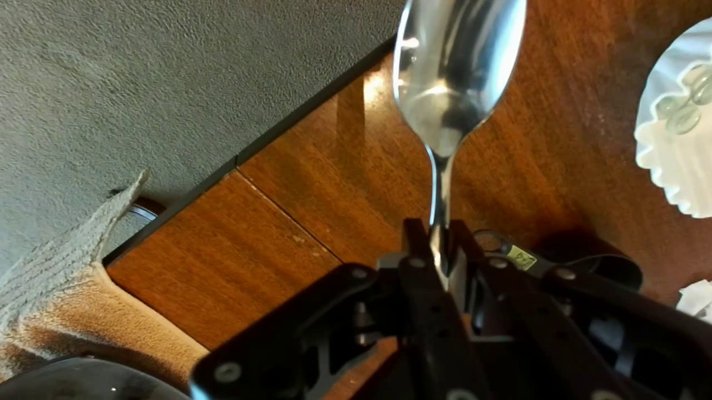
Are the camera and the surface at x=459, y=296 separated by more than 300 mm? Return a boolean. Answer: False
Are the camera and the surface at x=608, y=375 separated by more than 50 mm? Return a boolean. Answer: True
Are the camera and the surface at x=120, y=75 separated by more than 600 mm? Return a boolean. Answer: True
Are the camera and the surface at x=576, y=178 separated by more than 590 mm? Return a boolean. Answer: False
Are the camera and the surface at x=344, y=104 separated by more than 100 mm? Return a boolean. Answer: True
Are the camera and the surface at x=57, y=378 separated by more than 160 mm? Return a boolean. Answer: True
